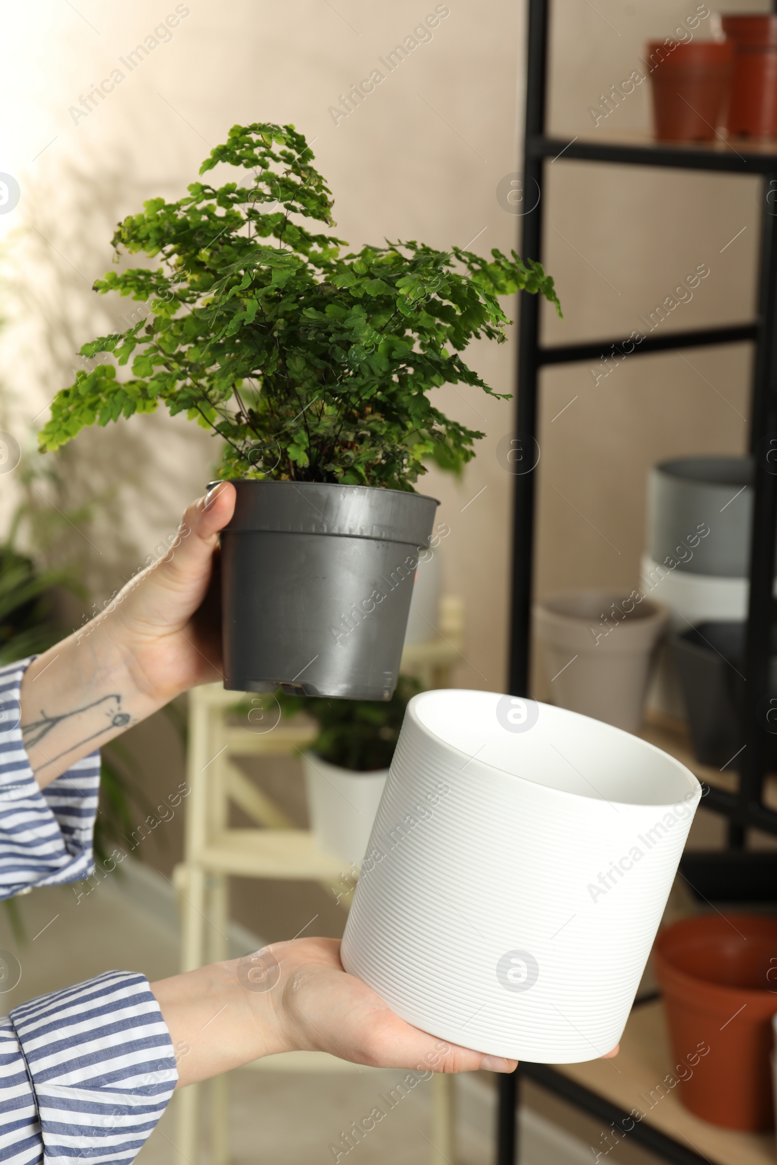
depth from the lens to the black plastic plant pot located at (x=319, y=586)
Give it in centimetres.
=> 101.9 centimetres
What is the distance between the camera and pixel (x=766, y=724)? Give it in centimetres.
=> 137.7 centimetres
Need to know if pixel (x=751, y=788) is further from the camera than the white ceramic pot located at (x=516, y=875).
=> yes
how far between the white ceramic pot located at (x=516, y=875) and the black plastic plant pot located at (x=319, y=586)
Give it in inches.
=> 8.1 inches
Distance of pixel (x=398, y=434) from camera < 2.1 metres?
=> yes
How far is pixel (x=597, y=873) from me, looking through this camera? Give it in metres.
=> 0.927 metres
